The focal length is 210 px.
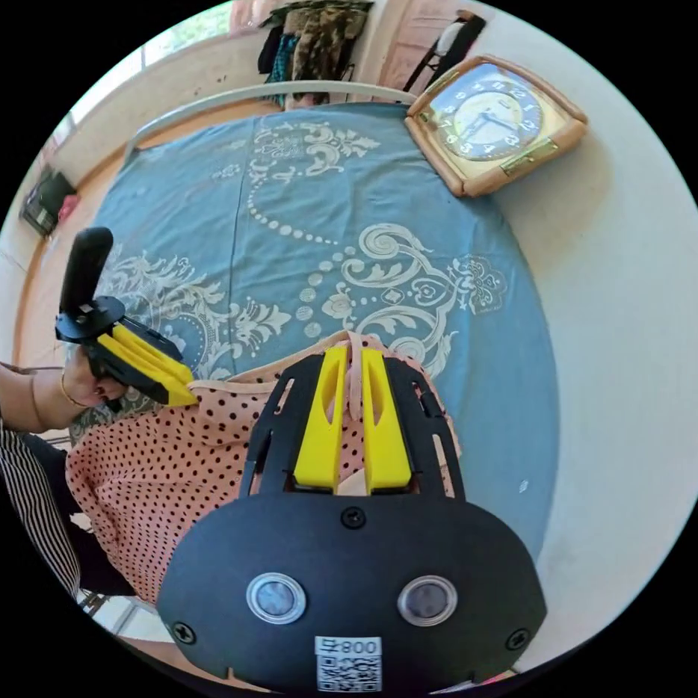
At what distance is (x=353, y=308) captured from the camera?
0.980ft

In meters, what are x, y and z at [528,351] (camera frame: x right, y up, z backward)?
(0.365, -0.001, -0.331)

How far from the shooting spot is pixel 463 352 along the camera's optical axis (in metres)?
0.307

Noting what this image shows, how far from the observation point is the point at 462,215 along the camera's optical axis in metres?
0.374

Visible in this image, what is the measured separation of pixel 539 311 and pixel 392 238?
0.378m

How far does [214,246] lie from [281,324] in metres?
0.190

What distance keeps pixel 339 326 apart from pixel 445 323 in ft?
0.559

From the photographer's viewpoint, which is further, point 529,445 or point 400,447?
point 529,445

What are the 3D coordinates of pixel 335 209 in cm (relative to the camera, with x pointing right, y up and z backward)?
(-2.5, 25.0, -33.0)

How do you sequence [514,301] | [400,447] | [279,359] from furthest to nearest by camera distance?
[514,301]
[279,359]
[400,447]

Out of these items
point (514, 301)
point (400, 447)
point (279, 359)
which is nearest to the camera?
point (400, 447)

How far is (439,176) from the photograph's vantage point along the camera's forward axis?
39.8cm

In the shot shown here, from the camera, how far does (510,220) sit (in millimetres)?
402

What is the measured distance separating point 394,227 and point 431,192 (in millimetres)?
174

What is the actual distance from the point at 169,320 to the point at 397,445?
35.9cm

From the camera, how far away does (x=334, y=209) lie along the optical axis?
330 millimetres

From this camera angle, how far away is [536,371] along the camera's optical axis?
32.6cm

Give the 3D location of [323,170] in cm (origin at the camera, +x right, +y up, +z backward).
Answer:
(-5.7, 37.9, -35.0)

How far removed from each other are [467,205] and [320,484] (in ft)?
1.912

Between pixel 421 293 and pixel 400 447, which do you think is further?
pixel 421 293

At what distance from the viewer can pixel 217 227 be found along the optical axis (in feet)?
0.962

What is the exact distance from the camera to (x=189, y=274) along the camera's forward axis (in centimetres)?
27.1

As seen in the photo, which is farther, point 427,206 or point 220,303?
point 427,206
